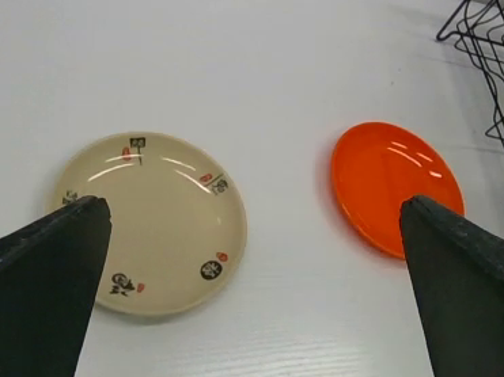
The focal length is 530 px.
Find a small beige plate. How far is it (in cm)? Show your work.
Pixel: (180, 223)
Endpoints: (111, 138), (197, 303)
Span in the image = √((197 − 111)² + (303 − 138)²) = 186 px
True span ≈ 14.8 cm
Depth = focal length × true span / span in the image = 530 × 14.8 / 186 = 42.2 cm
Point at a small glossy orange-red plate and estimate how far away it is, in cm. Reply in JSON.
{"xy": [385, 166], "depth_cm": 54.1}
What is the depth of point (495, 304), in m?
0.09
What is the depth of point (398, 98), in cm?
61.1
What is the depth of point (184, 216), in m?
0.42
